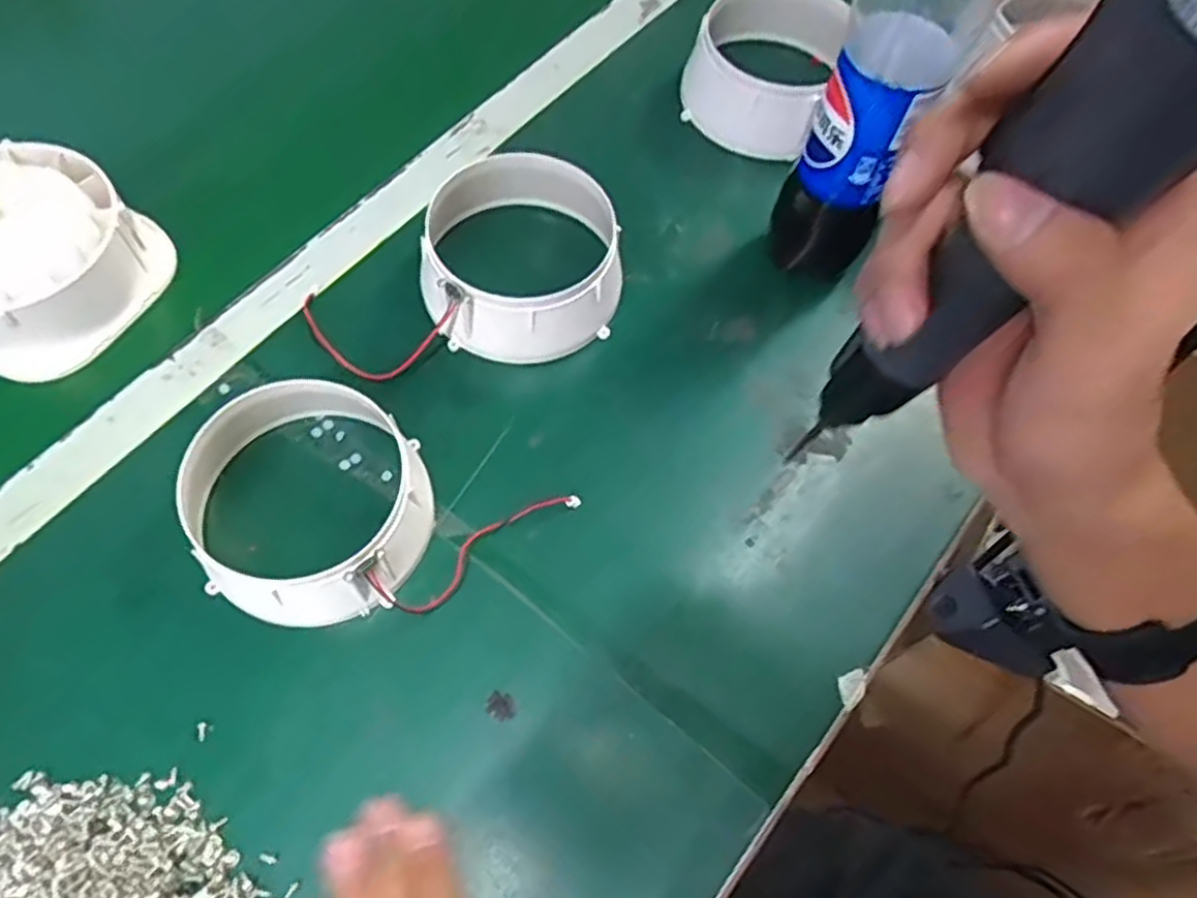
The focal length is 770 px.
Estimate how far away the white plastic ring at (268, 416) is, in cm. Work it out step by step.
Edge pixels: (176, 503), (435, 503)
Physical span ≈ 13.7 cm
Span in the image = 435 - 176 = 259 px
Distance from the camera = focal length × physical span / span in the image = 770 × 13.7 / 259 = 40.7 cm
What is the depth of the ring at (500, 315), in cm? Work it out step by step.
Edge pixels: (521, 152), (521, 366)
Physical span ≈ 13.4 cm
Span in the image = 366 - 152 = 214 px
Distance from the camera = focal length × physical span / span in the image = 770 × 13.4 / 214 = 48.2 cm
